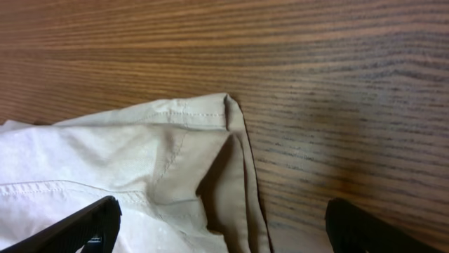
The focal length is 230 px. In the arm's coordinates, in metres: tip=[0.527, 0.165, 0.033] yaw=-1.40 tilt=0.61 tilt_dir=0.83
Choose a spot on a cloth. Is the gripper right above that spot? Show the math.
Cloth: at (197, 218)
Going straight down, the gripper lands at: (249, 189)
Error right in the picture: about -0.024 m
Error up in the picture: about -0.013 m
Picture right, in the arm's axes = (cos(yaw), sin(yaw)) = (cos(-1.40), sin(-1.40)) = (0.170, -0.985)
Picture up, in the arm's axes = (-sin(yaw), cos(yaw)) = (0.985, 0.170)
Move = error right * picture right + error up * picture up = -0.024 * (0.170, -0.985) + (-0.013) * (0.985, 0.170) = (-0.017, 0.021) m
Goal = tip + move = (0.527, 0.165) + (-0.017, 0.021) = (0.510, 0.186) m
Length of the move = sqrt((-0.017)^2 + 0.021^2) = 0.027 m
Lined up (within 0.02 m)? 0.027 >= 0.02, so no
